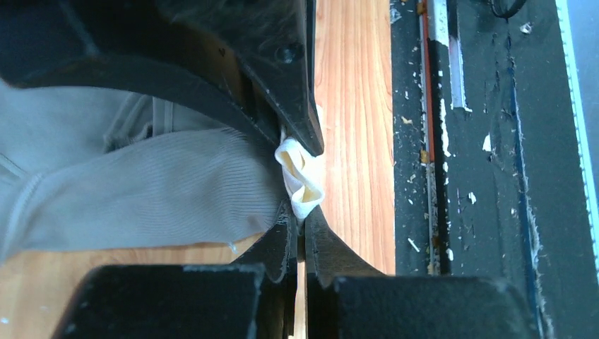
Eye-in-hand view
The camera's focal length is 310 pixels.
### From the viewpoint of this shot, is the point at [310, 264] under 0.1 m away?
Yep

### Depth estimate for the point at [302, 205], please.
12.4 cm

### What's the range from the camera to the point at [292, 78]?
9.4 cm

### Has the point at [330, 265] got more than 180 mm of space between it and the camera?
Nope

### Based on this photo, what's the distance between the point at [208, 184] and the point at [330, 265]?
9.5 cm

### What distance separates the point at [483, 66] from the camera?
23.2 cm

